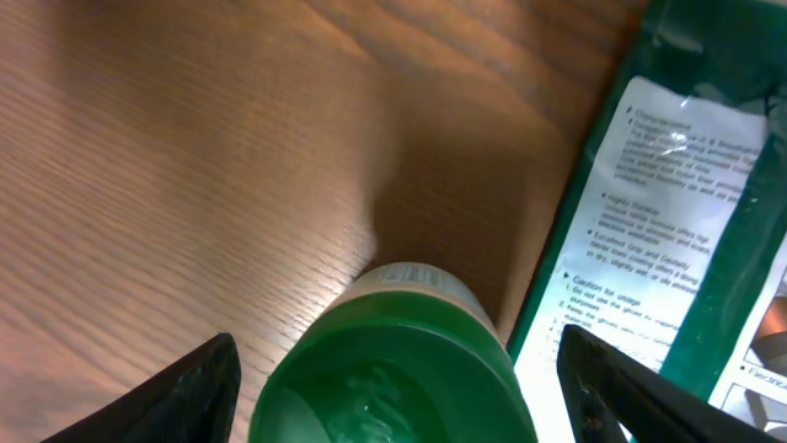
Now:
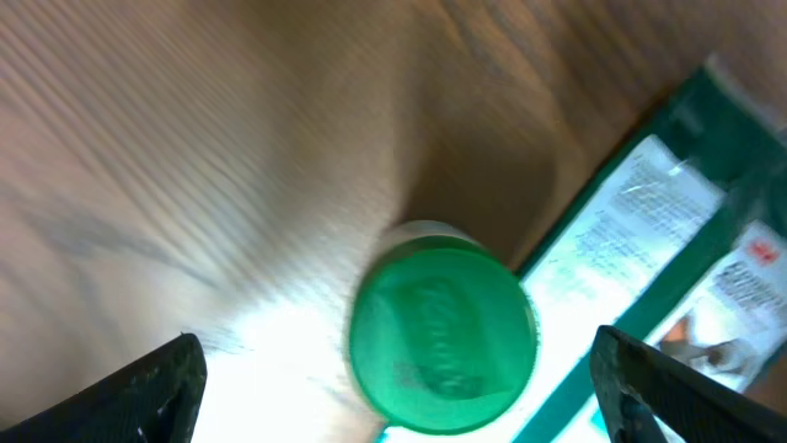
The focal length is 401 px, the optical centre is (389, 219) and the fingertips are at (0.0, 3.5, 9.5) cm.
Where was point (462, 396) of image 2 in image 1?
out of view
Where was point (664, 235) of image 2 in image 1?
[703, 198]
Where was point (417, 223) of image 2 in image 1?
[385, 268]
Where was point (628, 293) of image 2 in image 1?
[682, 289]
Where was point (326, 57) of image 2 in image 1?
[221, 124]
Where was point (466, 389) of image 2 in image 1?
out of view
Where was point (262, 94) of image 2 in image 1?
[167, 188]
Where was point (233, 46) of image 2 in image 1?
[123, 148]
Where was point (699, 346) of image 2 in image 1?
out of view
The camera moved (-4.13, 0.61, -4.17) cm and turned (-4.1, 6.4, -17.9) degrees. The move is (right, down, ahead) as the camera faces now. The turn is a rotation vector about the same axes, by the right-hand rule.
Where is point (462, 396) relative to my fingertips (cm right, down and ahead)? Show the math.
In image 1: out of view, so can't triangulate
Depth by eye ≈ 13.7 cm
Right of the camera = (x − centre x) × depth ÷ focal length = (462 − 389) × 13.7 ÷ 401 = 2.5 cm
Down from the camera = (y − centre y) × depth ÷ focal length = (396 − 219) × 13.7 ÷ 401 = 6.0 cm
From the fingertips = (right, down, depth) − fingertips = (2.5, 6.0, 13.7) − (0.0, 3.5, 9.5) = (2.5, 2.5, 4.2) cm
Would closing now pinch that exact spot? no
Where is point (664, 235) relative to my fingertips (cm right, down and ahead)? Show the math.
In image 1: (703, 198)
Lens distortion: small
Corrected for the turn = (703, 198) rotated by (4.1, -6.4, 17.9) degrees = (633, 256)
Disparity in x = 633 − 664 = -31 px
Pixels from centre = 633 − 389 = 244 px
Depth = (focal length × move right − pixels from centre × move ahead) ÷ disparity = (401 × (-4.13) − 244 × (-4.17)) ÷ (-31) = (-1656.13 − (-1017.48)) ÷ (-31) = -638.65 ÷ (-31) = 20.6 cm
Right of the camera ≈ 14.3 cm
Down from the camera ≈ 0.8 cm
From the fingertips = (right, down, depth) − fingertips = (14.3, 0.8, 20.6) − (0.0, 3.5, 9.5) = (14.3, -2.7, 11.1) cm
Would closing now pinch that exact spot? no
